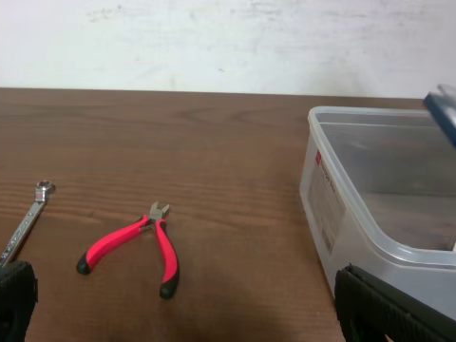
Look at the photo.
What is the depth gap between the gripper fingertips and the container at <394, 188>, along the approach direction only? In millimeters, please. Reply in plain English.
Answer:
Ignoring sideways offset, the container at <394, 188> is ahead of the fingertips along the tool axis by 235 mm.
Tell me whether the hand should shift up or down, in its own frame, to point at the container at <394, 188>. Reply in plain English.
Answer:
In the tool frame, pointing straight at the container at <394, 188> requires the gripper to move down.
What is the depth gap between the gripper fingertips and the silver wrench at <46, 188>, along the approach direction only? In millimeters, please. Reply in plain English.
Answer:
Ignoring sideways offset, the silver wrench at <46, 188> is ahead of the fingertips along the tool axis by 229 mm.
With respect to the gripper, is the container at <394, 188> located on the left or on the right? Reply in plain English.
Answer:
From the hand's current position, the container at <394, 188> is to the right.
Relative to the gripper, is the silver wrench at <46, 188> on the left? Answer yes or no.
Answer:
Yes
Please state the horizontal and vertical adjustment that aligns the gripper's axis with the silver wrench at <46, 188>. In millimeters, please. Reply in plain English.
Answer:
Aligning the claw with the silver wrench at <46, 188> in the gripper's frame takes 157 mm left and 96 mm down.
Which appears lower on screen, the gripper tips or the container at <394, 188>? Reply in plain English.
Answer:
In the picture, the gripper tips appear lower than the container at <394, 188>.
